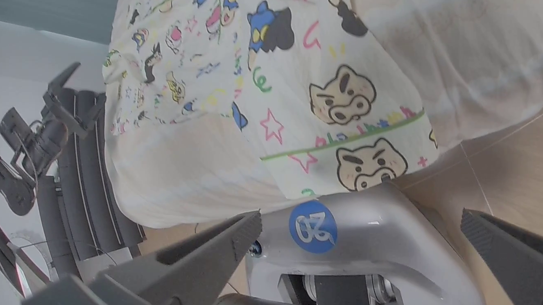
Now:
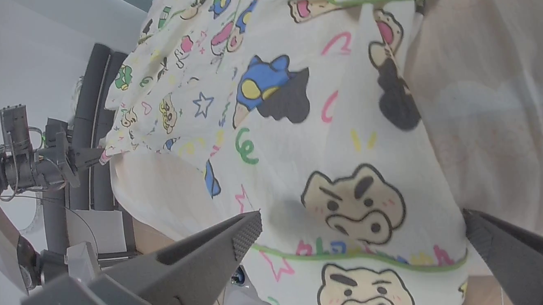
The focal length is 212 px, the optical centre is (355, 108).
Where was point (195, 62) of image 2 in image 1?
[192, 44]
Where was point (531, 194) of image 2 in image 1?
[429, 58]
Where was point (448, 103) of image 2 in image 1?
[368, 18]
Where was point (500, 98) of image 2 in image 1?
[397, 9]
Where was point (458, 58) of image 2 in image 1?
out of view
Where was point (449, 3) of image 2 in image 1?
out of view
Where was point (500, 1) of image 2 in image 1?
out of view
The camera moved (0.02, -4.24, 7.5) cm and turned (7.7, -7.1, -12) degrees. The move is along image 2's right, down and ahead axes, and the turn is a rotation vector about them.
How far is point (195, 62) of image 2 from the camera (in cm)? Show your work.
In image 1: (192, 44)
Lens distortion: too large to triangulate
Depth ≈ 17.6 cm
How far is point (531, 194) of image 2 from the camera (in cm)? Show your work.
In image 1: (429, 58)
Lens distortion: too large to triangulate
Depth ≈ 7.5 cm
